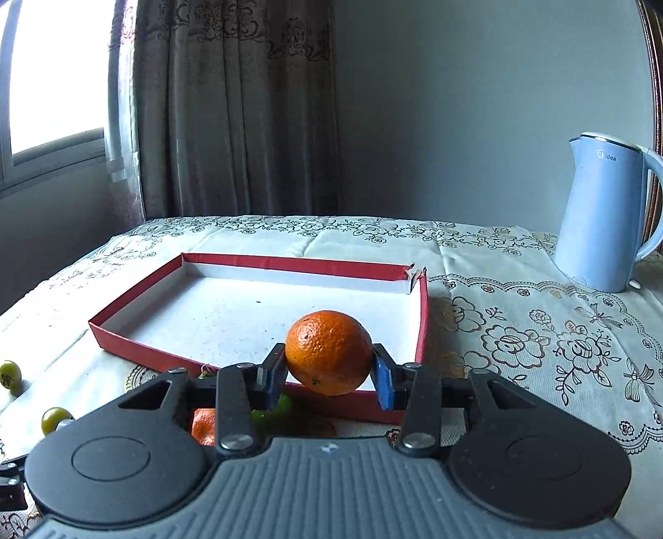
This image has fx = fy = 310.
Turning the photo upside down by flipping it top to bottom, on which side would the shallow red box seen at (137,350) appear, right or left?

left

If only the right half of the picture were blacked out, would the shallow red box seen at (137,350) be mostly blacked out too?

no

